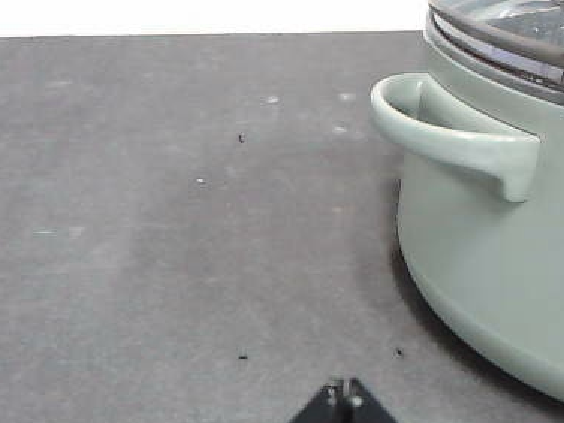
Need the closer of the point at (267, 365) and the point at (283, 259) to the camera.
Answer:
the point at (267, 365)
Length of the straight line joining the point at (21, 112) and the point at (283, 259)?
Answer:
around 29.6 cm
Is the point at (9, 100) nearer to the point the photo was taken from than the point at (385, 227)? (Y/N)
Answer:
N
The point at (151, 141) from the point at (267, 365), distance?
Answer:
around 25.9 cm
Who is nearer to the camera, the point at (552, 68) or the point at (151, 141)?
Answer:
the point at (552, 68)
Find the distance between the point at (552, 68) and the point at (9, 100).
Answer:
around 48.7 cm
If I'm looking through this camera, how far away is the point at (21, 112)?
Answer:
around 56.2 cm
